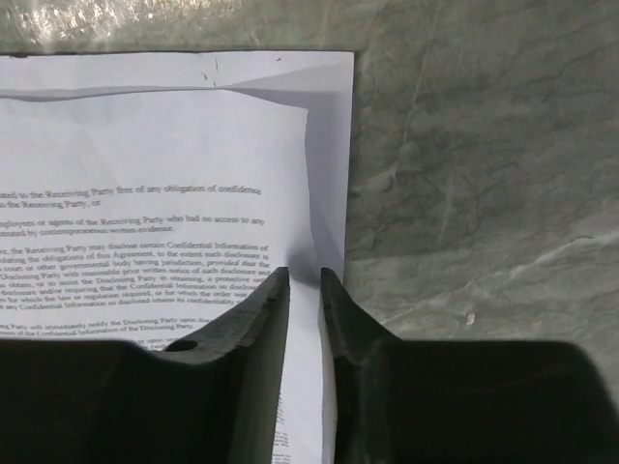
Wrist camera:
### How much more distant than the spot at column 133, row 378 is the spot at column 173, row 169?
A: 6.7 inches
B: 10.7 inches
C: 4.2 inches
C

### Estimate how far the spot at column 370, row 244 lies from the spot at column 494, row 243 in the physical scene.
A: 4.3 inches
B: 1.9 inches
B

### Is it the case that the spot at column 494, row 243 is closer to the camera than the spot at column 363, row 134?
A: No
B: Yes
A

